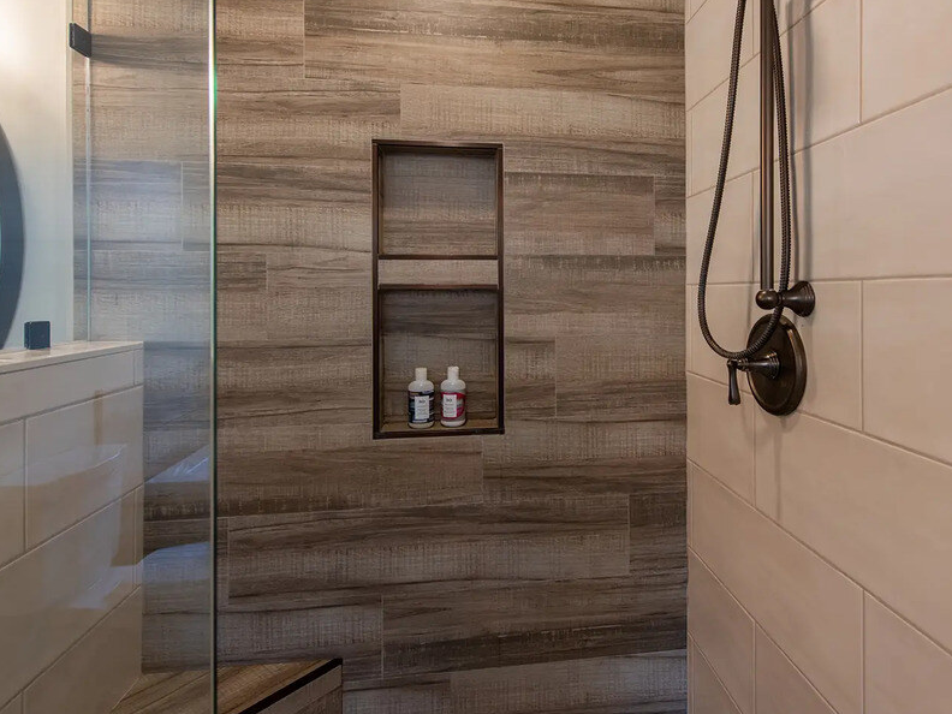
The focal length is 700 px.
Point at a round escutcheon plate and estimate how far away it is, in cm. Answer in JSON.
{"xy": [791, 369], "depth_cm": 122.6}
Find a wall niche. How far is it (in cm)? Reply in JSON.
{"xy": [438, 279], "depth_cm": 165.1}
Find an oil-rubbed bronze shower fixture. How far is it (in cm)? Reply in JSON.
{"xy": [772, 296], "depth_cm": 117.9}
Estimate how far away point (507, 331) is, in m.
1.68
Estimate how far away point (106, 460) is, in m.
0.88
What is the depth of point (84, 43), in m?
0.84
